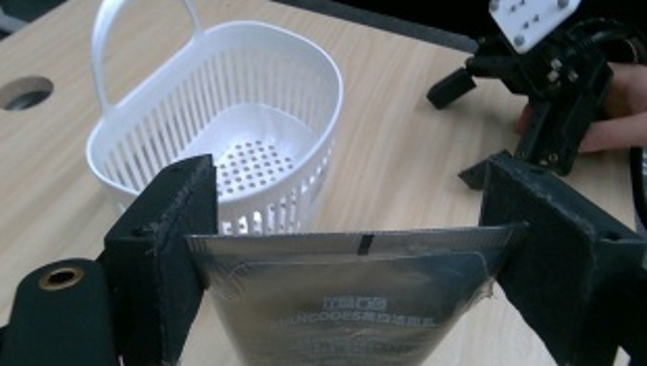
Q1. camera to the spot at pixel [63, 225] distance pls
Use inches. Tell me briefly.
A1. About 12.3 in.

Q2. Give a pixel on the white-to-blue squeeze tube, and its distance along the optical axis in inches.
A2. I can't see the white-to-blue squeeze tube here.

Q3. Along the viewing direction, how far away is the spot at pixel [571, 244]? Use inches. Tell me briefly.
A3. Maybe 2.9 in.

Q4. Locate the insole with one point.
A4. I don't see any insole in this image.

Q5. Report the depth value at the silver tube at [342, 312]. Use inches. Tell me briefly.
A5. It's about 3.1 in away.

